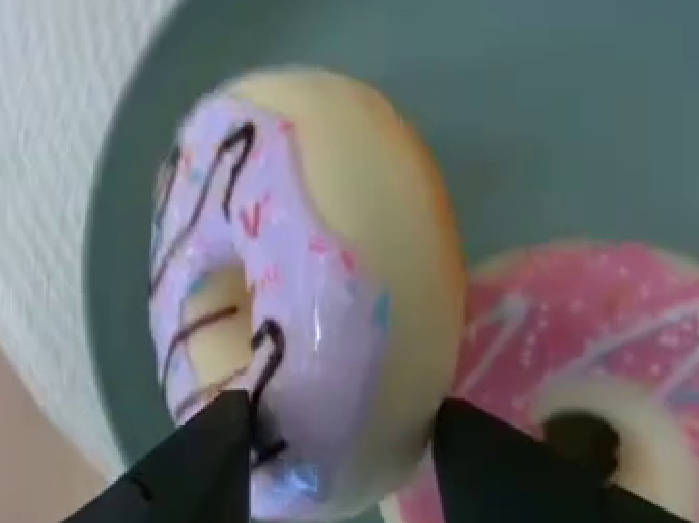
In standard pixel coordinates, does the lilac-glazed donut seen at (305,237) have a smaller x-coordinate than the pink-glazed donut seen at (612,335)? yes
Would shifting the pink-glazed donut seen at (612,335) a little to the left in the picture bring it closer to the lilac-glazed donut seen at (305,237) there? yes
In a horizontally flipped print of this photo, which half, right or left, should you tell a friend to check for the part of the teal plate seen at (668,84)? left
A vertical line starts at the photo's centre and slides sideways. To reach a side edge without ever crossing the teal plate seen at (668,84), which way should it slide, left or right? left
